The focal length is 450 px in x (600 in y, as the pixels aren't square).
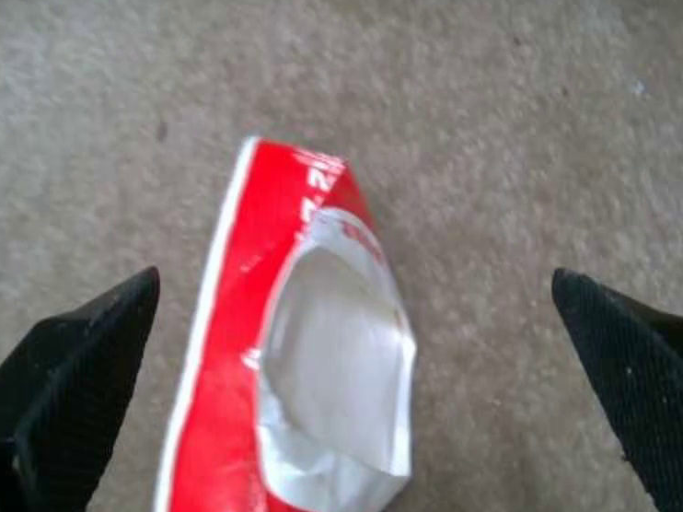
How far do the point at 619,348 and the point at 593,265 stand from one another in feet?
0.541

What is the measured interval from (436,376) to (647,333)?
13.7 cm

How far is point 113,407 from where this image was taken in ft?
0.297

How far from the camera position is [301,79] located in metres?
0.258

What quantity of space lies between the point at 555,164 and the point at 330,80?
13.1cm

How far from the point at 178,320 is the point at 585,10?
27.9 cm

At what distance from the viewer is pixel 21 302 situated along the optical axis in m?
0.212

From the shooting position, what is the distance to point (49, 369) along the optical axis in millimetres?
74

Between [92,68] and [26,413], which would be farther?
[92,68]

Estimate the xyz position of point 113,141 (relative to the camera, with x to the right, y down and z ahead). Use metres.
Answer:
(-0.124, -0.047, 0.239)

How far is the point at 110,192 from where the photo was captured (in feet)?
0.759

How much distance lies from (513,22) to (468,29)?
0.094 ft

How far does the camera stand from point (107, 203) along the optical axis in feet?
0.753

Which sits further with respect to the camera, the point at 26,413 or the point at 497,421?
the point at 497,421

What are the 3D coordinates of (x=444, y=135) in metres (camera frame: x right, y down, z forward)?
(0.057, -0.051, 0.257)

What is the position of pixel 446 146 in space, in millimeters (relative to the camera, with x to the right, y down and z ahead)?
(58, -46, 255)

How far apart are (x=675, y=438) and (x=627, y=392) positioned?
0.012m

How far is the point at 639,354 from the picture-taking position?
0.091 m

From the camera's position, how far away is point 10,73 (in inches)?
9.58

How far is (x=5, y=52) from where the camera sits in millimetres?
246
